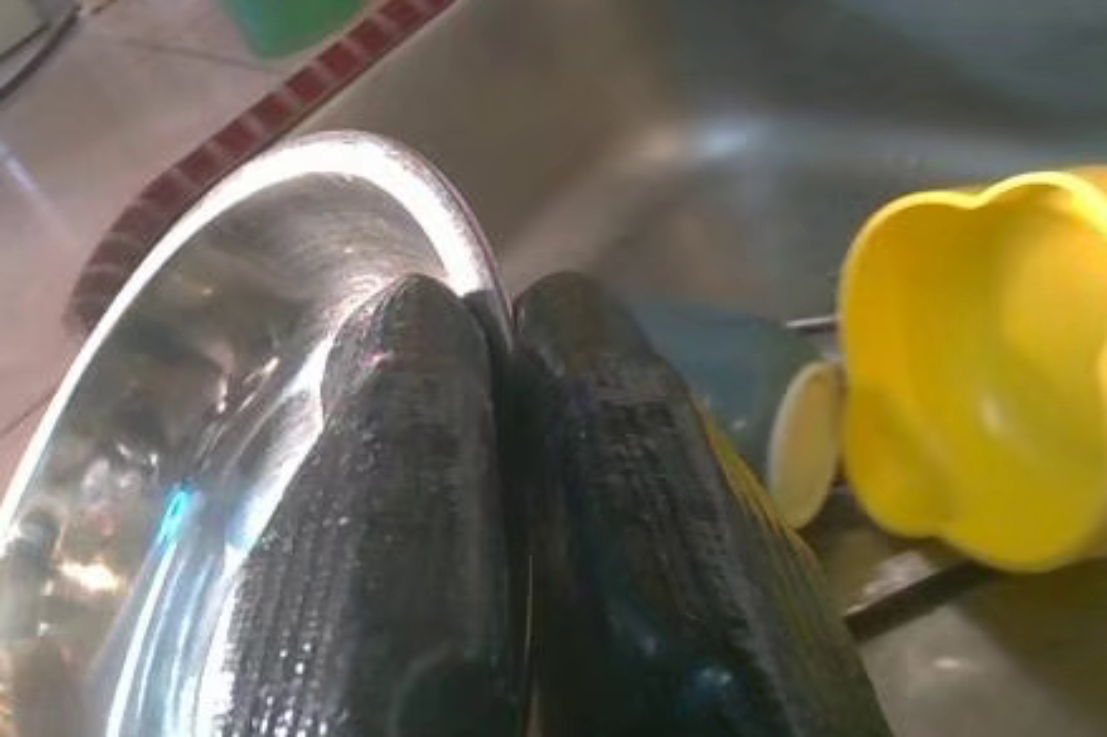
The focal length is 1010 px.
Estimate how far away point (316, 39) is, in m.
0.463
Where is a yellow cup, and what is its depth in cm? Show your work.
Position in the image: (1032, 341)
Opposite edges: (1027, 174), (1040, 568)
Apparent span = sqrt((1040 - 1027)^2 + (568 - 174)^2) = 394 px
Physical span ≈ 10.5 cm
Distance = focal length * physical span / apparent span = 1010 * 10.5 / 394 = 26.9 cm
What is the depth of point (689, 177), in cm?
49.9
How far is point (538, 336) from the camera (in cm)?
9.0
